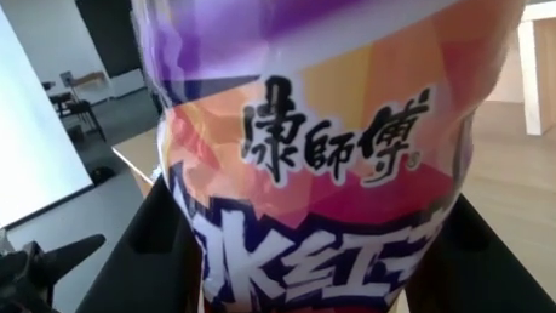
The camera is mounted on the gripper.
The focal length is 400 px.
<question>Depth estimate for the surface at (x=148, y=220), please. In centimeters, please. Roughly is fine. Leave out the unit.</question>
<answer>9</answer>
<question>Would you say the surface at (x=512, y=79) or the surface at (x=166, y=299) is farther from the camera?</question>
<answer>surface at (x=512, y=79)</answer>
<question>Relative to the surface at (x=491, y=288), how far back does the surface at (x=512, y=80) sit in centimeters? Roughly is fine. Leave out the unit.</question>
<answer>46</answer>
<question>Estimate the true distance between the surface at (x=442, y=261) and the surface at (x=166, y=299). In centimeters, please. Roughly is fine. Leave out the unit.</question>
<answer>5</answer>
<question>Looking at this photo, what's the depth of the surface at (x=442, y=261) in centimeters? Roughly is fine. Leave out the unit.</question>
<answer>8</answer>
<question>What distance separates the surface at (x=161, y=248) from the camera in centimeters? Roughly is fine. Leave out the unit.</question>
<answer>8</answer>
<question>Tell me the distance between the surface at (x=512, y=80) and the surface at (x=491, y=288). In centimeters, please. Roughly is fine. Leave out the unit.</question>
<answer>55</answer>
